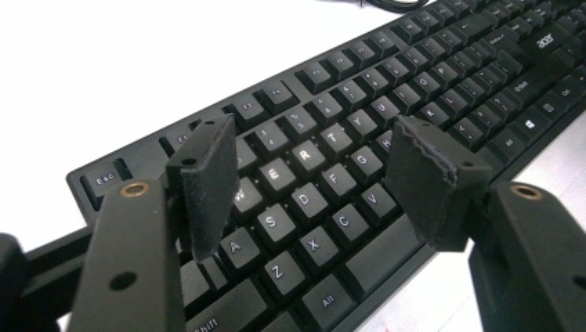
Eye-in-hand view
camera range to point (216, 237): 8.8 centimetres
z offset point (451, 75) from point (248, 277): 6.5 centimetres
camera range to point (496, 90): 19.5 centimetres
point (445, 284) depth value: 14.9 centimetres
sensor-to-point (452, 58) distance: 19.7 centimetres
